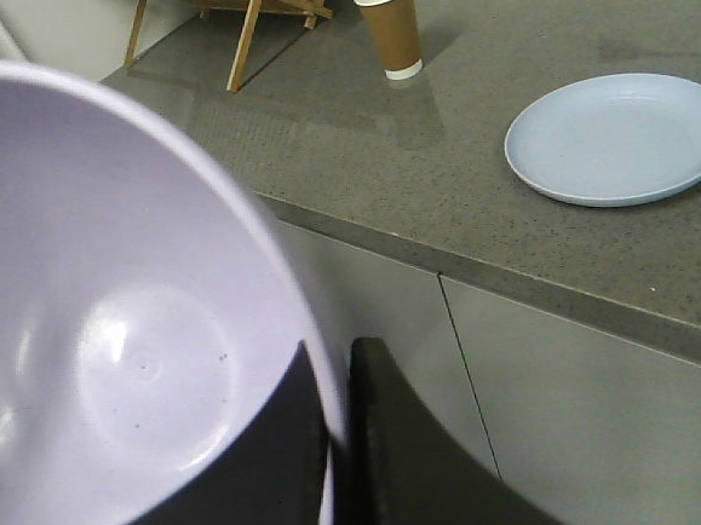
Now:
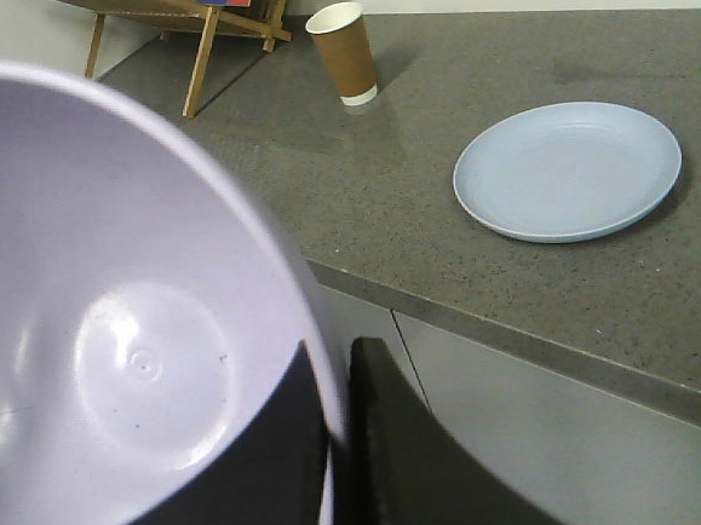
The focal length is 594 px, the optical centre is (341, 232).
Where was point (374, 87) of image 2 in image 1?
[419, 62]
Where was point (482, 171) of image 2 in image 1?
[533, 139]
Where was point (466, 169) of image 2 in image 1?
[517, 138]
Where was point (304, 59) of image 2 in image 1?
[346, 36]
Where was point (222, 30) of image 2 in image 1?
[264, 7]
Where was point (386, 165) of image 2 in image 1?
[433, 135]
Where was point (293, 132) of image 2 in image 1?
[338, 105]
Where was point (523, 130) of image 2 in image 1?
[574, 100]
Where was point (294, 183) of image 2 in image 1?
[341, 152]
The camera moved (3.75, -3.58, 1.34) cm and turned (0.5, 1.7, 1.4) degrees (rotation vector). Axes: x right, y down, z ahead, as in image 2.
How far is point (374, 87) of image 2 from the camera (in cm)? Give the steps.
Same point in image 1: (419, 62)
Lens distortion: small
Corrected for the turn = (419, 62) rotated by (-0.5, -1.7, -1.4) degrees = (397, 67)
Disparity in x = 397 - 374 = 23 px
Pixels from centre = 397 - 341 = 56 px
Depth = (focal length * move right - pixels from centre * move ahead) / disparity = (594 * 3.75 - 56 * 1.34) / 23 = (2227.5 - 75.04) / 23 = 2152.46 / 23 = 93.6 cm
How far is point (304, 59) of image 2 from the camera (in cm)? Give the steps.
Same point in image 1: (346, 36)
Lens distortion: small
Corrected for the turn = (346, 36) rotated by (-0.5, -1.7, -1.4) degrees = (324, 42)
Disparity in x = 324 - 304 = 20 px
Pixels from centre = 324 - 341 = -17 px
Depth = (focal length * move right - pixels from centre * move ahead) / disparity = (594 * 3.75 - (-17) * 1.34) / 20 = (2227.5 - (-22.78)) / 20 = 2250.28 / 20 = 112.5 cm
